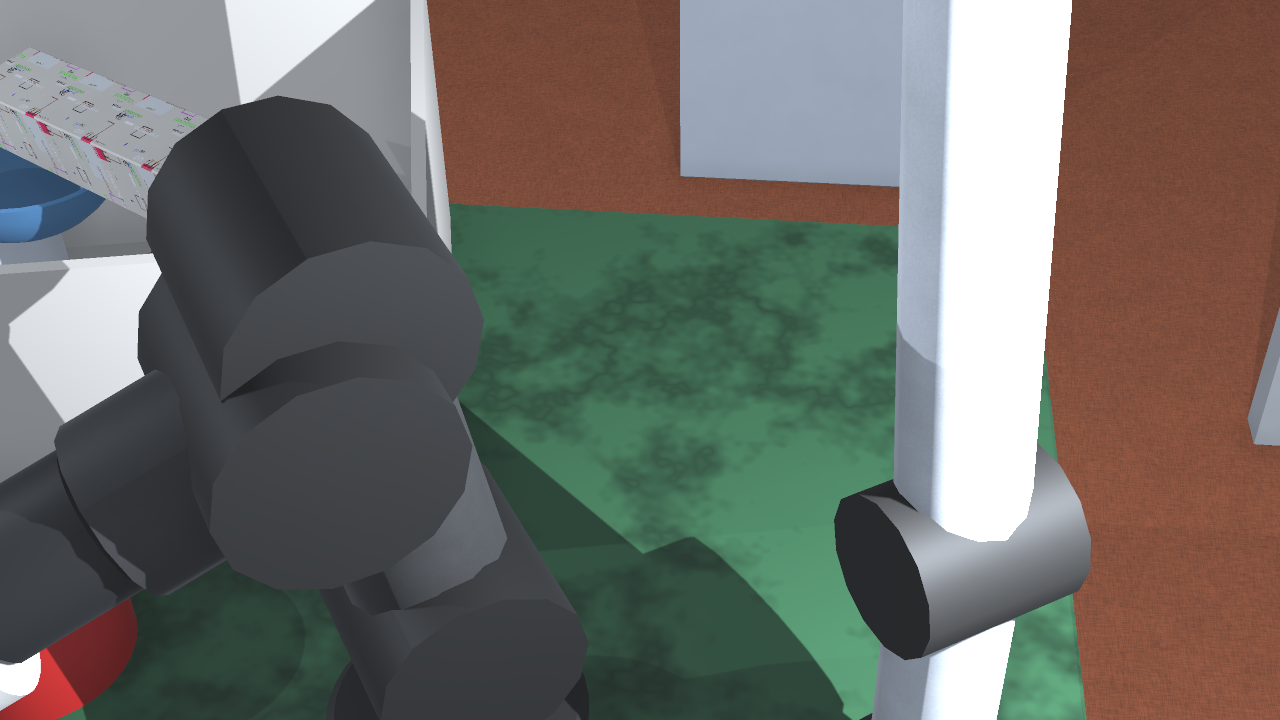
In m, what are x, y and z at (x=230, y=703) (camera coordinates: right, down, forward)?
(-0.183, 0.154, 0.757)

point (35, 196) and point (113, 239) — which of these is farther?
point (113, 239)

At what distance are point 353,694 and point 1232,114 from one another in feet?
7.32

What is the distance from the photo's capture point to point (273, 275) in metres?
0.49

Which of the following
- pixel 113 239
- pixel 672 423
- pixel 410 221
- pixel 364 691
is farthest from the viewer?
pixel 113 239

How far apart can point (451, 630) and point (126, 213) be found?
496 mm

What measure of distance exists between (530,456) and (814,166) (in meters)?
1.66

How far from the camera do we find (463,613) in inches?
24.06

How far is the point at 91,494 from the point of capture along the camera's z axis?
1.707 ft

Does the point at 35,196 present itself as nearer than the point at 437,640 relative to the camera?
No

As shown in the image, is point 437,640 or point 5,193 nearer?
point 437,640

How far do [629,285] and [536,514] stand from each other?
191mm

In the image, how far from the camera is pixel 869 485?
0.86m

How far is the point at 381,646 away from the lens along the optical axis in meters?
0.62

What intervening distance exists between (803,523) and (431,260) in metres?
0.37

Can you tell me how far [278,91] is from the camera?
96.5cm

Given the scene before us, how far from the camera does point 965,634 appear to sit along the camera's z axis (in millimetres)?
572

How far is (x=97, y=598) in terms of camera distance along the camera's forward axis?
536mm

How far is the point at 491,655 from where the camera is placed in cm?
63.1

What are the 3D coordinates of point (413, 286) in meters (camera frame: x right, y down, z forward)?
(-0.069, -0.022, 0.512)

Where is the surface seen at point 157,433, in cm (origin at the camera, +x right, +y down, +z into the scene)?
(-14.9, 2.3, 52.3)

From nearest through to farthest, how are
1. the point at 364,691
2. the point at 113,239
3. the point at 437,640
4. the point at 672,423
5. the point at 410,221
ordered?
the point at 410,221, the point at 437,640, the point at 364,691, the point at 672,423, the point at 113,239

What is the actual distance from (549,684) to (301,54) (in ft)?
1.47
